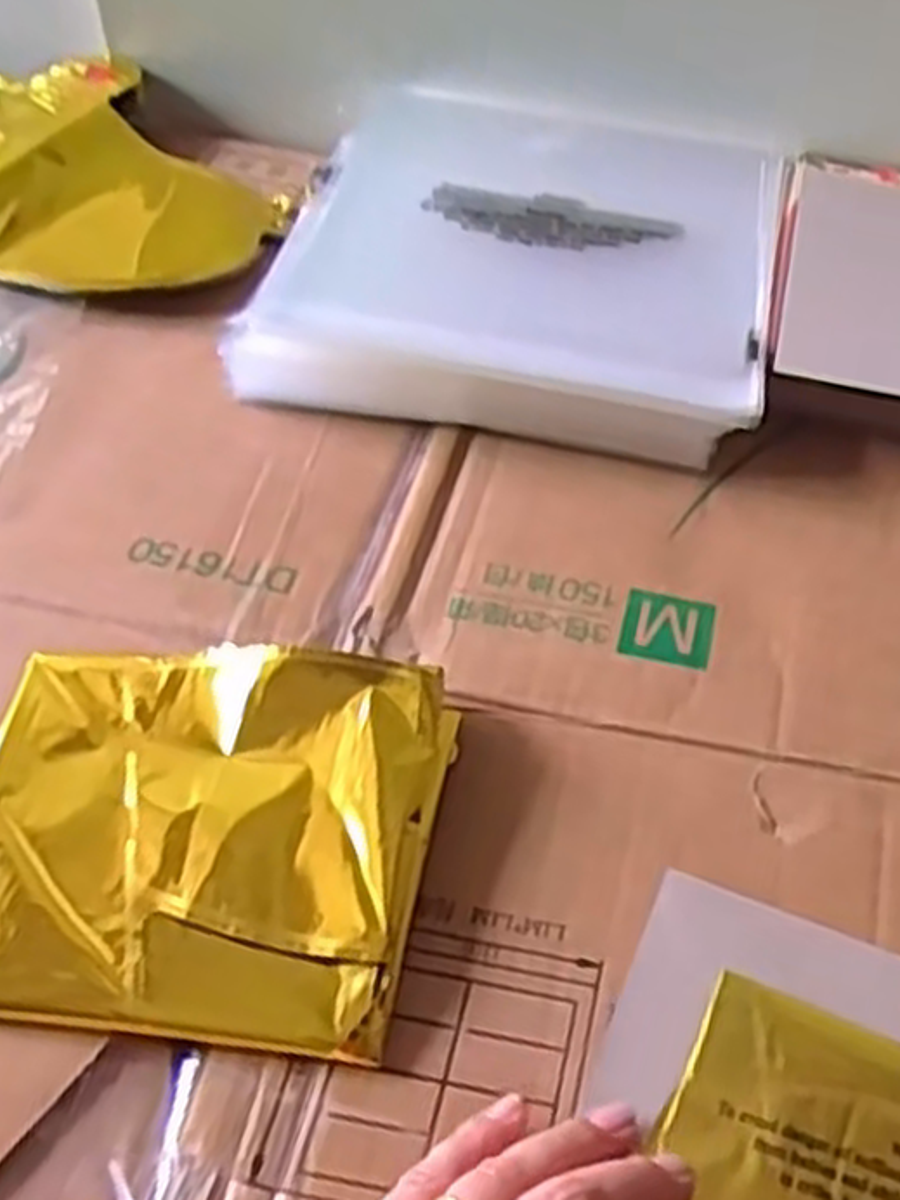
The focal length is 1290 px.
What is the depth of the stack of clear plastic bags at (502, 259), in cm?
60.0
